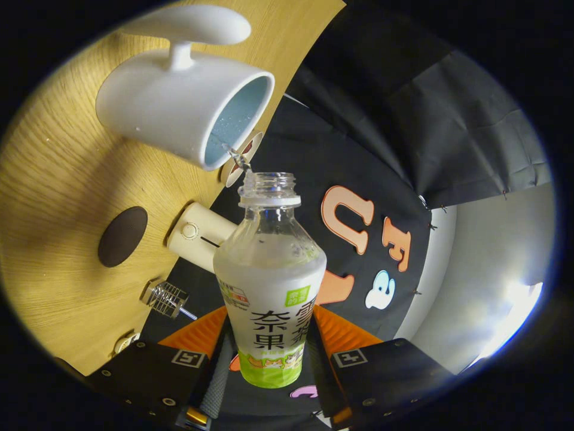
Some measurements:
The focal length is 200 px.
**Question:** Tell me how far it is between the point at (413, 264) and the point at (223, 345). I need it in inches.
**Answer:** Around 53.1 inches.

**Question:** How far back from the lens is the point at (223, 345) (inches)?
**Answer:** Around 3.2 inches.

**Question:** How far would I have to move to get from the point at (274, 346) to the point at (427, 275) in a straight line (inches)?
**Answer:** Around 65.9 inches.

